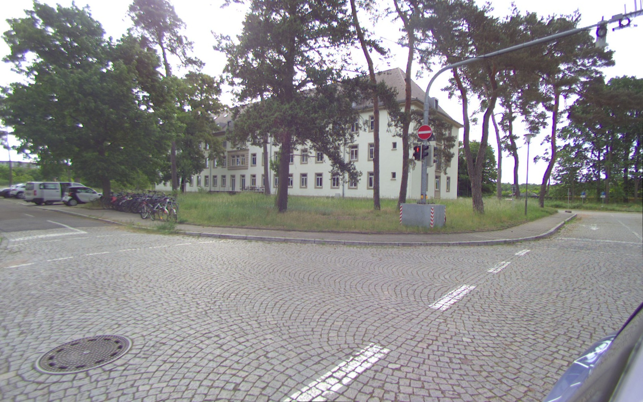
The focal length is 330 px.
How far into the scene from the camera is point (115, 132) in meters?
24.4

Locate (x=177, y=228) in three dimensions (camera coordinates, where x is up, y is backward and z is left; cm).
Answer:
(-108, -1198, 504)

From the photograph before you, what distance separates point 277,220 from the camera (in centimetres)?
1322

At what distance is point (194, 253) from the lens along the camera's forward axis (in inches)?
308

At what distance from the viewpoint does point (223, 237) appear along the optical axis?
1098cm

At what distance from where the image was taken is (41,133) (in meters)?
18.8

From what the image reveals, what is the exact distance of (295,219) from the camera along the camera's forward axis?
14.8 meters

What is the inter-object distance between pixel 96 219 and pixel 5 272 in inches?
437

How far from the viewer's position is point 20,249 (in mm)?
8227

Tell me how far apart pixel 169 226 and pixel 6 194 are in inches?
1585

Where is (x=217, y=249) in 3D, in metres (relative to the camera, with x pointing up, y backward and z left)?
(-1.28, -8.43, 2.54)

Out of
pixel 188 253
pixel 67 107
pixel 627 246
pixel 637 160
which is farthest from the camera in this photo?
pixel 637 160

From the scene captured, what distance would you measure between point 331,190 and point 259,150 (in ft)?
54.8

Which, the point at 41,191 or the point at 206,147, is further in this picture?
the point at 206,147

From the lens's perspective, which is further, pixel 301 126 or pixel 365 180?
pixel 365 180

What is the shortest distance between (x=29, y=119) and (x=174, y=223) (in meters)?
12.7

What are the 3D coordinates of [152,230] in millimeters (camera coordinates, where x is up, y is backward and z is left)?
(-1149, -11915, 5909)

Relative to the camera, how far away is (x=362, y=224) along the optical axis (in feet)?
43.3

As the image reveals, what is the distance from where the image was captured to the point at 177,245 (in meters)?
8.82

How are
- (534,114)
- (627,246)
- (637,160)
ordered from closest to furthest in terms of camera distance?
1. (627,246)
2. (534,114)
3. (637,160)

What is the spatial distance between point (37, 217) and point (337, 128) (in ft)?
48.9

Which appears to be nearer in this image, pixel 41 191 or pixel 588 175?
pixel 41 191

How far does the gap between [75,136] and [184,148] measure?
3337 cm
